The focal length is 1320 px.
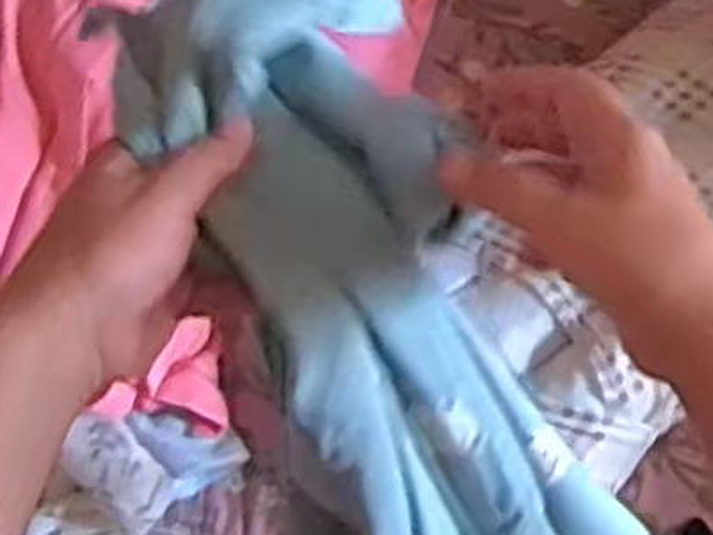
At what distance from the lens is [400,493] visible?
62.0 centimetres

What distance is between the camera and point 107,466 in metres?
1.123

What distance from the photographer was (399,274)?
56.1cm

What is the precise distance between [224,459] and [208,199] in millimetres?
671

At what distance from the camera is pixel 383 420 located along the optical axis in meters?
0.589

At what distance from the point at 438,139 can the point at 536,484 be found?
19.6 cm

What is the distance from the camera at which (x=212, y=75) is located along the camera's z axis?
1.671 feet

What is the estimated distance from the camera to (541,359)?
3.642 ft

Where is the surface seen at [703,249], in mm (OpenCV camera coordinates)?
(120, -6, 448)

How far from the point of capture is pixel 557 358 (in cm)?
110.8

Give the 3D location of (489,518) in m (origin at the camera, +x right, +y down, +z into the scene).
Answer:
(0.067, 0.125, 0.655)

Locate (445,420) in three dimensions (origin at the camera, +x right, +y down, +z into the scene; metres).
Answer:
(0.041, 0.070, 0.603)

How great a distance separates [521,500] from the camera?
2.140ft

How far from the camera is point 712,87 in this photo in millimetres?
1170
